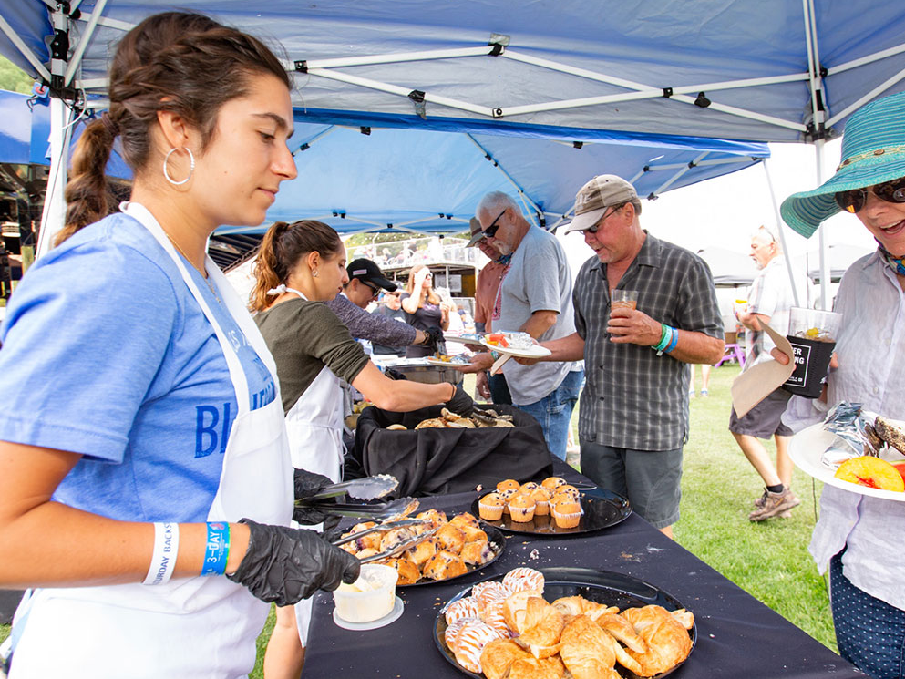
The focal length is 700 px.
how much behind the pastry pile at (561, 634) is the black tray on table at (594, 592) 17.6cm
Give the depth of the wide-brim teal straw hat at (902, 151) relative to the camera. 108.5cm
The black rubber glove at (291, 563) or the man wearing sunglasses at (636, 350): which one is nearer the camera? the black rubber glove
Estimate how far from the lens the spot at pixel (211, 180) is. 84.6cm
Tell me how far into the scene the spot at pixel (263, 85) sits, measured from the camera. 87.1cm
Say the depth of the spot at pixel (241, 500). 88.3cm
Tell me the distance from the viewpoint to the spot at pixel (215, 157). 84.0cm
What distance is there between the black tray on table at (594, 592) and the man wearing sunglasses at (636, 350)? 103.3cm
